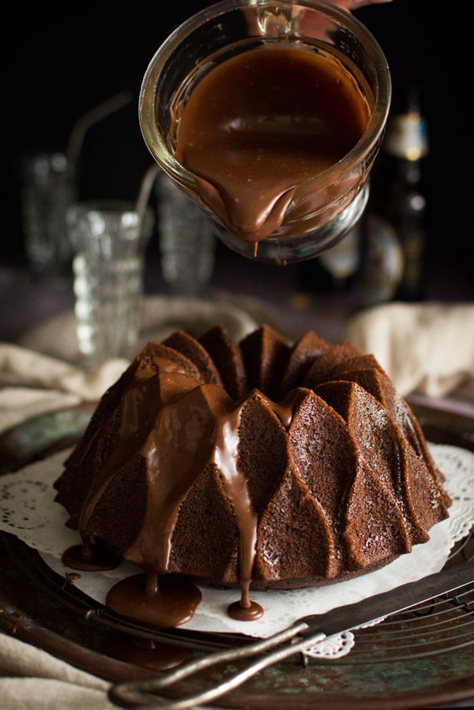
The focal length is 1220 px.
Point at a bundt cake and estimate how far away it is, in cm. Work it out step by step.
Position in the image: (254, 465)
Edge pixels: (68, 458), (441, 474)
Apparent size = √((441 - 68)² + (474 - 458)²) = 373 px
Actual size ≈ 22.0 cm
Depth = focal length × actual size / apparent size = 1220 × 22.0 / 373 = 72.0 cm
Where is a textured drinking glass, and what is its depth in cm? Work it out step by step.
Position in the image: (108, 277)
Edge pixels: (105, 360), (108, 203)
Apparent size = √((108 - 105)² + (360 - 203)²) = 157 px
Actual size ≈ 14.1 cm
Depth = focal length × actual size / apparent size = 1220 × 14.1 / 157 = 109.6 cm
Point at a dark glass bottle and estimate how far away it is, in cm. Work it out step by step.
Position in the image: (406, 194)
Edge pixels: (409, 93), (411, 300)
Apparent size = √((411 - 409)² + (300 - 93)²) = 207 px
Actual size ≈ 19.9 cm
Depth = focal length × actual size / apparent size = 1220 × 19.9 / 207 = 117.3 cm
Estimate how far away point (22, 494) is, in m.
0.798
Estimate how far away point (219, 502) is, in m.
0.704
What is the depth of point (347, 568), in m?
0.709
